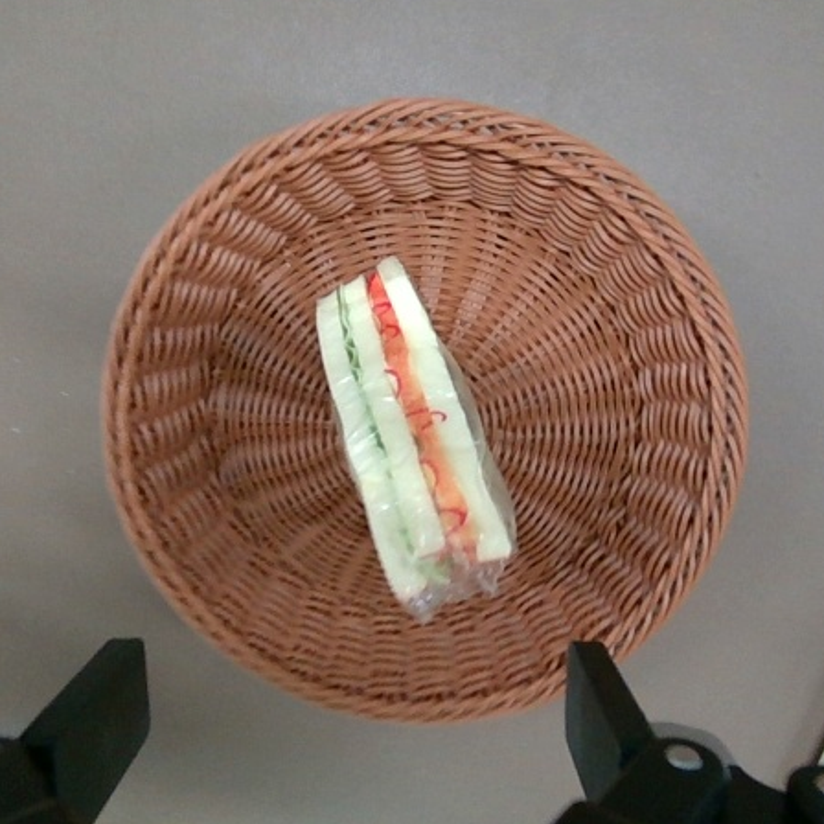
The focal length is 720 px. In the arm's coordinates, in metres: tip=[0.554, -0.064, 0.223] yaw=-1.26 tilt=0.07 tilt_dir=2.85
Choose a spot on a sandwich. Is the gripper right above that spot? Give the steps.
Sandwich: pixel (411, 444)
Going straight down, the gripper lands at: (392, 496)
Error right in the picture: about 0.006 m
Error up in the picture: about 0.017 m
Picture right, in the arm's axes = (cos(yaw), sin(yaw)) = (cos(-1.26), sin(-1.26)) = (0.306, -0.952)
Picture up, in the arm's axes = (-sin(yaw), cos(yaw)) = (0.952, 0.306)
Move = error right * picture right + error up * picture up = 0.006 * (0.306, -0.952) + 0.017 * (0.952, 0.306) = (0.018, -0.001) m
Target = tip + move = (0.554, -0.064) + (0.018, -0.001) = (0.572, -0.065) m
Distance to move = sqrt(0.018^2 + (-0.001)^2) = 0.018 m
Lined up (within 0.02 m)? 0.018 < 0.02, so yes
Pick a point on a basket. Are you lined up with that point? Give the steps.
Basket: pixel (206, 304)
Going straight down, the gripper lands at: (392, 496)
Error right in the picture: about -0.093 m
Error up in the picture: about 0.069 m
Picture right, in the arm's axes = (cos(yaw), sin(yaw)) = (cos(-1.26), sin(-1.26)) = (0.306, -0.952)
Picture up, in the arm's axes = (-sin(yaw), cos(yaw)) = (0.952, 0.306)
Move = error right * picture right + error up * picture up = -0.093 * (0.306, -0.952) + 0.069 * (0.952, 0.306) = (0.037, 0.110) m
Target = tip + move = (0.554, -0.064) + (0.037, 0.110) = (0.591, 0.046) m
Distance to move = sqrt(0.037^2 + 0.110^2) = 0.116 m
Lined up (within 0.02 m)? 0.116 >= 0.02, so no
